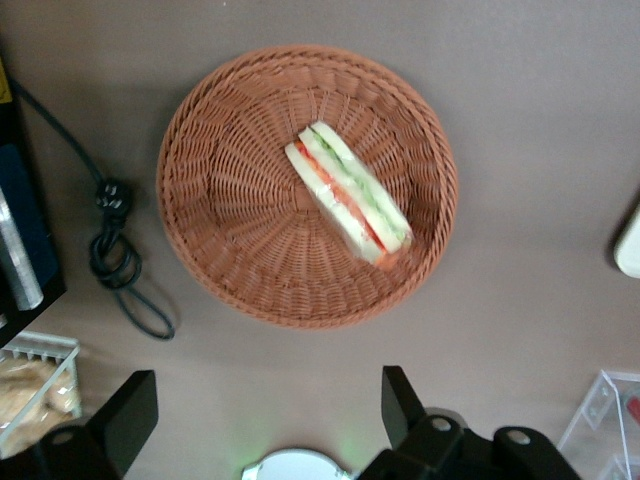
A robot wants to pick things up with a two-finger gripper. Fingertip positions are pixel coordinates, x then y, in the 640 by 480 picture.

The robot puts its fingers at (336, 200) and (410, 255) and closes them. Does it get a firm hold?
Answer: No

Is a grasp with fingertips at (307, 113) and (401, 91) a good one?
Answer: No

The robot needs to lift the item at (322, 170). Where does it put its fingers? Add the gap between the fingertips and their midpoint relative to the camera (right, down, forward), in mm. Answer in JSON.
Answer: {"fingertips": [[336, 249], [405, 196]], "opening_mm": 76, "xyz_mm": [41, -18, 335]}

